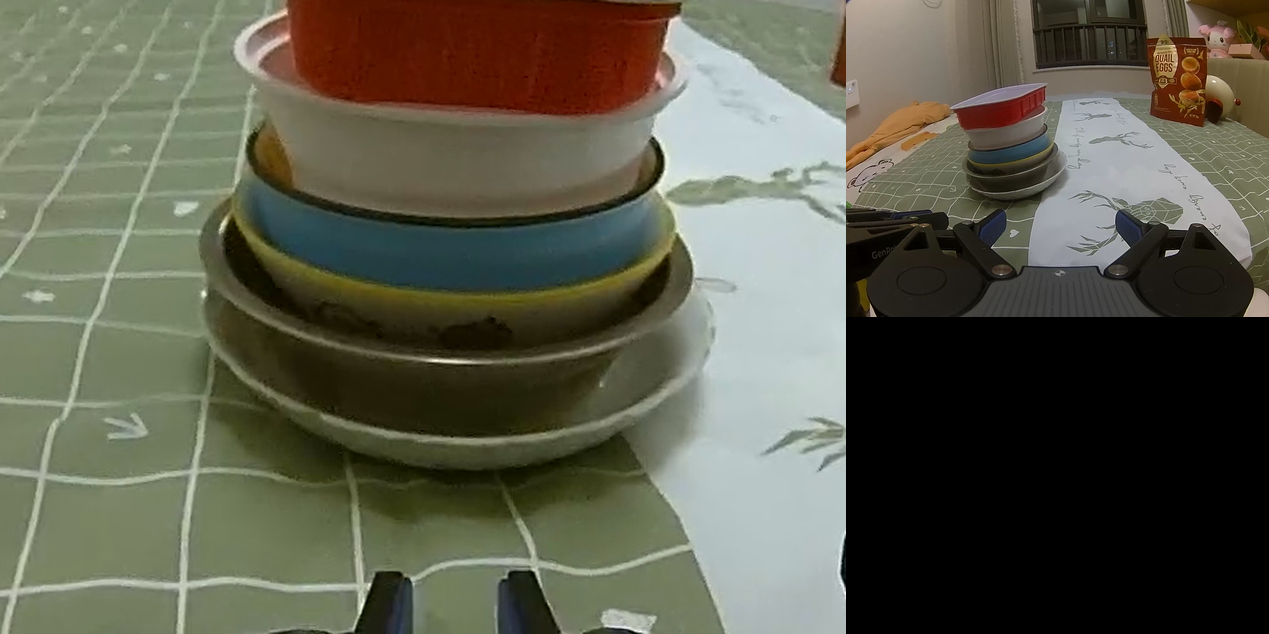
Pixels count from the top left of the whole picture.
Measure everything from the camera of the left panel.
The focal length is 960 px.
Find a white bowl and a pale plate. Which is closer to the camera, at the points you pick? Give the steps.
White bowl: at (460, 148), depth ≈ 25.7 cm
Pale plate: at (651, 390), depth ≈ 30.4 cm
Depths: 25.7 < 30.4
Answer: white bowl
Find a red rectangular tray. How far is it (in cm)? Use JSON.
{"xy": [478, 40], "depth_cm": 23.6}
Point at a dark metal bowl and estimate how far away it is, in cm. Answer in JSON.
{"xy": [447, 378], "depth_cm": 27.8}
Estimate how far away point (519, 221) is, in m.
0.273
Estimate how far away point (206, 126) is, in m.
0.589
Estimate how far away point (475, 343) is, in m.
0.284
